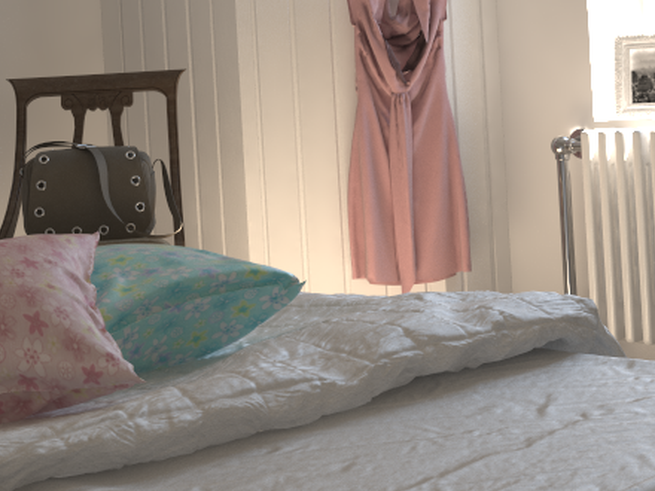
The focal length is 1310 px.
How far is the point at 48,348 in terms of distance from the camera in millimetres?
1331

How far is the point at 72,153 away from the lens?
3.12 metres

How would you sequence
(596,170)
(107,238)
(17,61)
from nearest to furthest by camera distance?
1. (107,238)
2. (596,170)
3. (17,61)

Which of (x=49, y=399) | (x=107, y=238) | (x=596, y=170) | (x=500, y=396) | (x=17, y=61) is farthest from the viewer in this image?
(x=17, y=61)

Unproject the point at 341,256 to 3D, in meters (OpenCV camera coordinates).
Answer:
(0.04, 0.03, 3.55)

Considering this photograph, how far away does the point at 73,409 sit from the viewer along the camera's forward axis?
139 cm

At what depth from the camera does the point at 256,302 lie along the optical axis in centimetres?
168

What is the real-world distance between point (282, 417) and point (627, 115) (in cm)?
232

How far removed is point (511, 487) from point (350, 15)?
7.76 feet

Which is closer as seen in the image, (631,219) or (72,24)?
(631,219)

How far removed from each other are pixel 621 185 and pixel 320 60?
83 cm

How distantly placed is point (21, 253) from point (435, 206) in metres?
2.14

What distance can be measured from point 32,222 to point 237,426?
74.4 inches

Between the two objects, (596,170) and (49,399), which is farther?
(596,170)

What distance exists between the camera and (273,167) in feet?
11.5

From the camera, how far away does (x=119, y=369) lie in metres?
1.33

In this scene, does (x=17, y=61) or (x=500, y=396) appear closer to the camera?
(x=500, y=396)

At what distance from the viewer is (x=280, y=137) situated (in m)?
3.51

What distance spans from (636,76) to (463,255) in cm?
64

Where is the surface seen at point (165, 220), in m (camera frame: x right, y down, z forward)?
(-0.46, -0.07, 3.78)

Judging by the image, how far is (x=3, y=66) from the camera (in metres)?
3.65

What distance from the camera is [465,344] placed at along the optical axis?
155 cm

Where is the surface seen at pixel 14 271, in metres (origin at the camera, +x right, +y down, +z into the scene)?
(-0.34, 0.03, 1.40)
